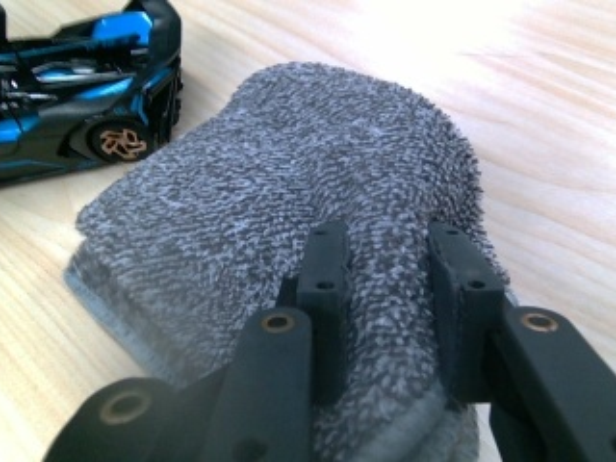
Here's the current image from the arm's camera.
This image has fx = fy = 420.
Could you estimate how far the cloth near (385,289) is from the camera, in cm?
8.0 cm
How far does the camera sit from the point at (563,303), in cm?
12.6 cm
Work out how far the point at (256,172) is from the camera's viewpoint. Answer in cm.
11.7 cm
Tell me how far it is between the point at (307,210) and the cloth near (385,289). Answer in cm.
3.1 cm
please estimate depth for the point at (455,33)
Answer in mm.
195 mm
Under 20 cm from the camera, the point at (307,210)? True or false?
true
